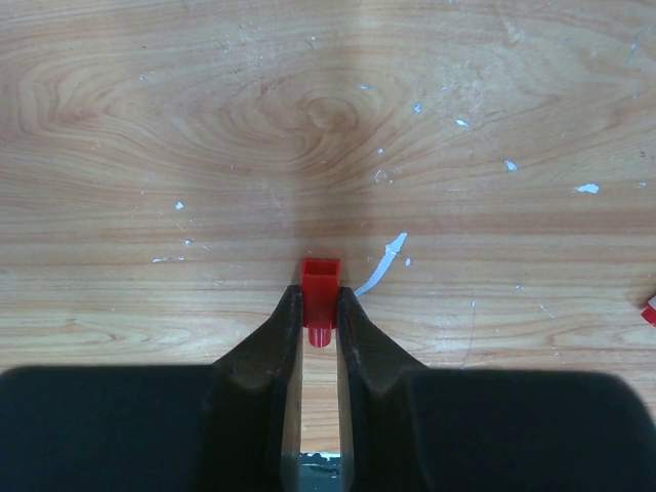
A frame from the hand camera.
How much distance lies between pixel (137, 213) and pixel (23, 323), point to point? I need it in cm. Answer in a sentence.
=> The distance of pixel (137, 213) from pixel (23, 323) is about 8.4 centimeters.
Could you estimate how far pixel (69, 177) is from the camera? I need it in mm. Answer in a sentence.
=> The depth of pixel (69, 177) is 135 millimeters.
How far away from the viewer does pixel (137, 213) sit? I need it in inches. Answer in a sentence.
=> The distance between the lens and pixel (137, 213) is 5.5 inches.
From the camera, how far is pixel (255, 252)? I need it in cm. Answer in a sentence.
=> The camera sees pixel (255, 252) at a depth of 14.4 centimeters.
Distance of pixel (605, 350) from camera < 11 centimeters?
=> no
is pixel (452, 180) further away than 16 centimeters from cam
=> no
